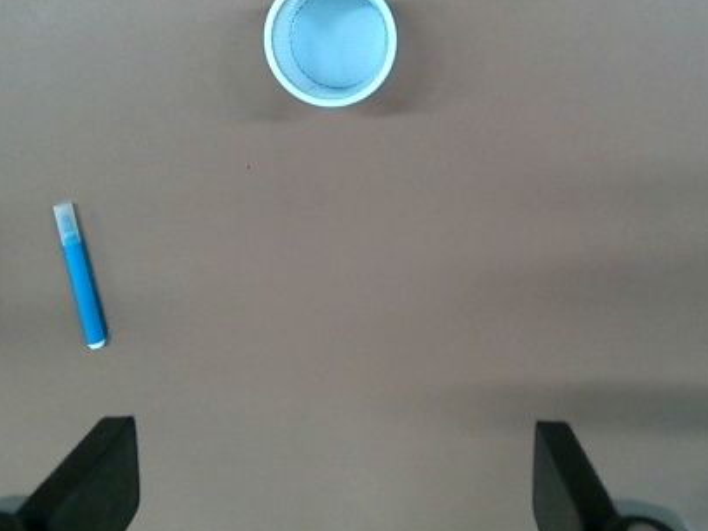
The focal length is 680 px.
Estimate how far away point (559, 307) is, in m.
0.61
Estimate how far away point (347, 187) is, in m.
0.58
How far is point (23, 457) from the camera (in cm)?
62.9
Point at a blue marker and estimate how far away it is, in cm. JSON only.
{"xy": [65, 215], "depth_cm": 57.5}
